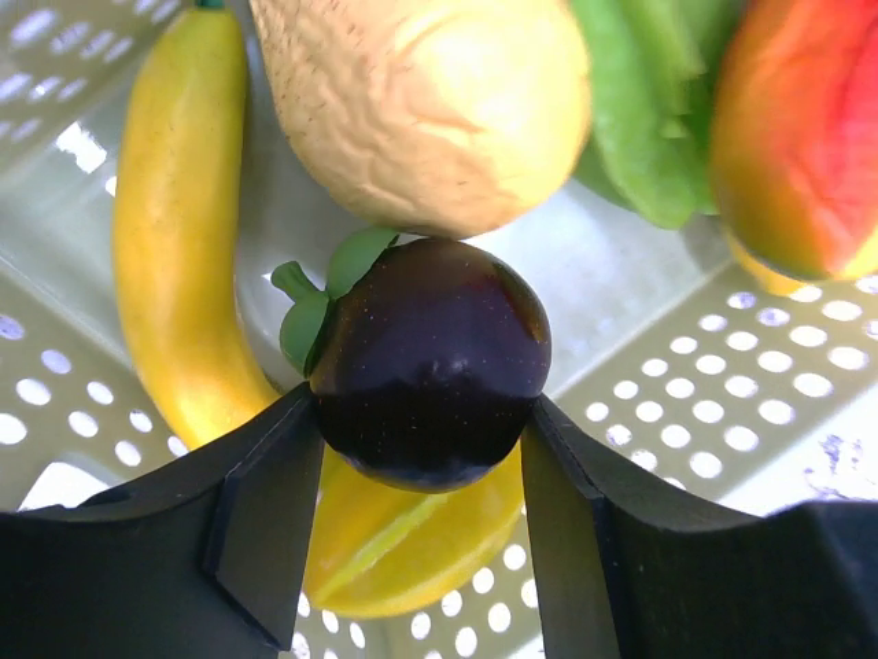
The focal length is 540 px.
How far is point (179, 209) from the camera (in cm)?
13.3
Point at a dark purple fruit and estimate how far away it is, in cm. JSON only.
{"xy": [434, 350], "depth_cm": 11.4}
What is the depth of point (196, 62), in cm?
12.4
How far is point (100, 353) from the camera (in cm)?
16.6
